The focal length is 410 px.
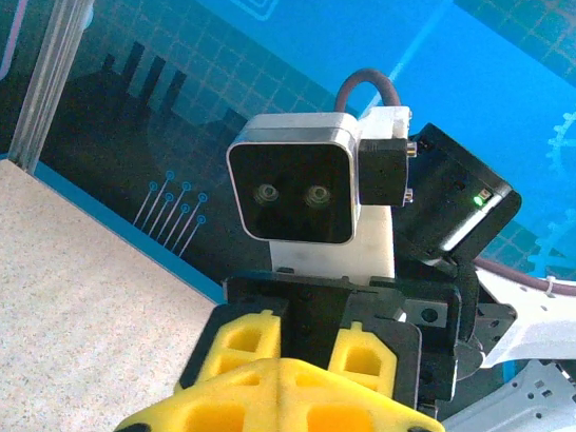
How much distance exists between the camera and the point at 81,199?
782mm

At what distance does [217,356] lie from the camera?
12.5 cm

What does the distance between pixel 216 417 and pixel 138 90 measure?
744 millimetres

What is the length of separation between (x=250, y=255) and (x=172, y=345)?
9.05 inches

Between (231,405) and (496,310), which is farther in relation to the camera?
(496,310)

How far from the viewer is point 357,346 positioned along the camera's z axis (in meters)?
0.126

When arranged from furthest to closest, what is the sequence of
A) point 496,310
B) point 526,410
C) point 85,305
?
point 85,305 > point 526,410 > point 496,310

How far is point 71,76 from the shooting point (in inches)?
29.00

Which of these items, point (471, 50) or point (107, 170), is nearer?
point (471, 50)

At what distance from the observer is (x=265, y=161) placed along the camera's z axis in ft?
0.450

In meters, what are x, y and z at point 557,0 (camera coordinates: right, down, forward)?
(0.355, -0.284, 0.561)

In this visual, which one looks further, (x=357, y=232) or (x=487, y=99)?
(x=487, y=99)

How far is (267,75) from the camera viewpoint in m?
0.668

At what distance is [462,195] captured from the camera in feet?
0.668

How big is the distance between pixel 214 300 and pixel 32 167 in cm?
44.8

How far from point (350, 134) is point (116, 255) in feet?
2.134

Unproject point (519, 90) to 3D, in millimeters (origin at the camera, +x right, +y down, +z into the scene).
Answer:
(331, -180, 602)

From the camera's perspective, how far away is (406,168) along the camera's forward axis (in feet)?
0.424

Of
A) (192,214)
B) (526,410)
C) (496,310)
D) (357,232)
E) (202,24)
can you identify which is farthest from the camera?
(192,214)

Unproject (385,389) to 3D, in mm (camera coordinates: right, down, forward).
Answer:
(27, 47, 111)

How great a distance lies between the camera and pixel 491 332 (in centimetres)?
27.0

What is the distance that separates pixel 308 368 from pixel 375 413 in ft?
0.062

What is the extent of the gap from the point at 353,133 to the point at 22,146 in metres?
0.832
